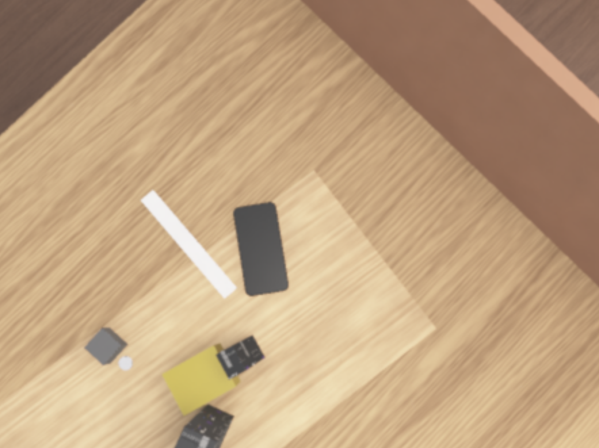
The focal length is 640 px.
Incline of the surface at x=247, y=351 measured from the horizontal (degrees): 73
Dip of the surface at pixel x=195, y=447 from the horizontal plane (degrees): 0
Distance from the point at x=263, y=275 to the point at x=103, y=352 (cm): 27.2
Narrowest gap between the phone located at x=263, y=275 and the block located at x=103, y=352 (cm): 20.4
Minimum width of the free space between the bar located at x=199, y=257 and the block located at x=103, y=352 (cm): 16.3
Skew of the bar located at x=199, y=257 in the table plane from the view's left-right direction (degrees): 49
